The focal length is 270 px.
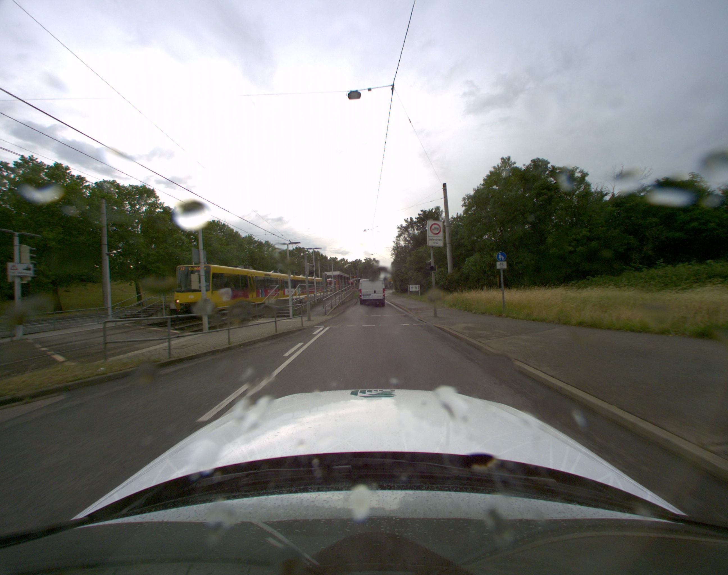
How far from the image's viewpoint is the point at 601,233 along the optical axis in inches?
773

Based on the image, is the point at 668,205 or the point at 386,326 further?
the point at 668,205

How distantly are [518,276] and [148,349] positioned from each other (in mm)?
25031

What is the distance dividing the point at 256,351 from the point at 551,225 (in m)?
23.7

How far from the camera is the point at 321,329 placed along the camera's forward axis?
9.94 metres

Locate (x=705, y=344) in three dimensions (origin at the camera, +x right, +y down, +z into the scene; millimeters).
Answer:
(6647, 1144, 5383)

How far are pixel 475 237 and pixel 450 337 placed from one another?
19.4m

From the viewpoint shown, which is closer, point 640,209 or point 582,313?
point 582,313

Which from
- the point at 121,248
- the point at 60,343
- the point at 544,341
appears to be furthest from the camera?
the point at 121,248

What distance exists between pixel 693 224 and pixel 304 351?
25918 millimetres

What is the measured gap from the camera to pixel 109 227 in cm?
3271

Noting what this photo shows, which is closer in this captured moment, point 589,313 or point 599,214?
point 589,313

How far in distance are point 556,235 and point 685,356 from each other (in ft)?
65.7

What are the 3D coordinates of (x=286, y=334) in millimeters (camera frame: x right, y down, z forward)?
(-2674, 1552, 8792)

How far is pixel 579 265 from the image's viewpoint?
20477 millimetres

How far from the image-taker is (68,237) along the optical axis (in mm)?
26597

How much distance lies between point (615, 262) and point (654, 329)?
1776 cm

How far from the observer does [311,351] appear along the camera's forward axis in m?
6.44

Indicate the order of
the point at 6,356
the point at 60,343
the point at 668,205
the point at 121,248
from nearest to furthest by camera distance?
1. the point at 6,356
2. the point at 60,343
3. the point at 668,205
4. the point at 121,248

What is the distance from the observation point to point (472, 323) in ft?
31.1

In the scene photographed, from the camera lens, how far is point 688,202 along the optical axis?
60.0 feet

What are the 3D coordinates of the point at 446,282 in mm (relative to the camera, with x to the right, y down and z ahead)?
(7977, -300, 28093)

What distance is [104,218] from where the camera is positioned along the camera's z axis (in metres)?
30.3
